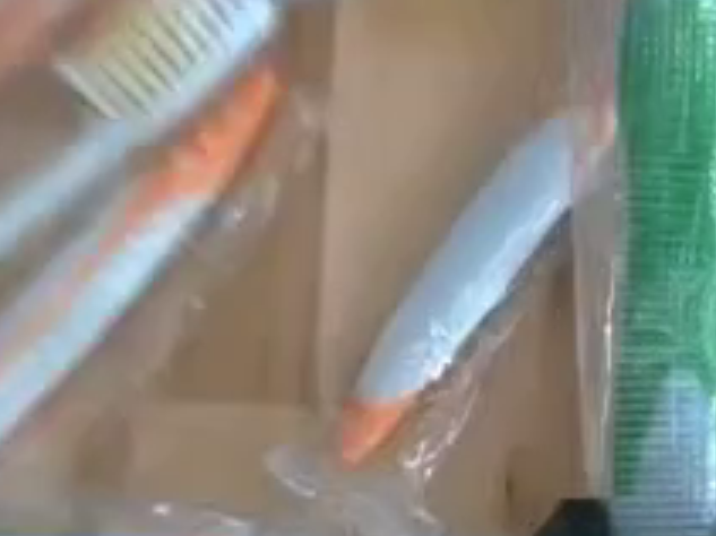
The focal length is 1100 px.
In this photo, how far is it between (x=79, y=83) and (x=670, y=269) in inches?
4.20

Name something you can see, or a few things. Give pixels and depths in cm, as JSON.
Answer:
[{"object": "green toothbrush", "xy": [670, 249], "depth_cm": 10.6}]

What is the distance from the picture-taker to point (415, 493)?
179 mm

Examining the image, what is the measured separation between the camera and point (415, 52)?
18.9 centimetres

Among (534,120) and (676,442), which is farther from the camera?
(534,120)

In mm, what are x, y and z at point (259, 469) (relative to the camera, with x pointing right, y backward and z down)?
(-15, -182, 33)

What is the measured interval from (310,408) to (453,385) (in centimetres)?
2.4

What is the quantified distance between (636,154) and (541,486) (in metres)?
0.081

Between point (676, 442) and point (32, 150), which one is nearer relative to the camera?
point (676, 442)

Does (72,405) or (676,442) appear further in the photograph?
(72,405)

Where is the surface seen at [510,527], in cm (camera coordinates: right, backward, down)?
(2.5, -17.7, 4.2)

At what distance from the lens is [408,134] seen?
189 millimetres

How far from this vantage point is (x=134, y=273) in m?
0.185

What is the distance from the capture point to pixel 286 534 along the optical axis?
179 millimetres

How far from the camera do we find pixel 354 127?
0.189 meters

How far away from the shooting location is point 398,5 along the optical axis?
0.620ft

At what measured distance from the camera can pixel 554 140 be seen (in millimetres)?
184

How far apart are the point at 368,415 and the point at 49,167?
63 millimetres
